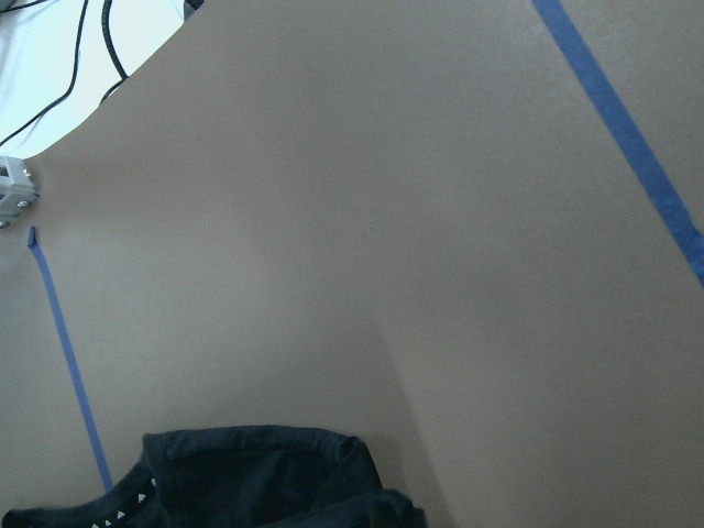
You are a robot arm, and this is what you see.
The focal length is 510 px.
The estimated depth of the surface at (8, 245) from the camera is 0.43m.
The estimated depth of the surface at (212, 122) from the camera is 0.34m.
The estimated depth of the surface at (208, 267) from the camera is 0.34m.
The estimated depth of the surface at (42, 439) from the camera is 0.41m.
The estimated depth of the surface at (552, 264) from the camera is 0.24m.
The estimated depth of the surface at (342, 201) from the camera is 0.29m.
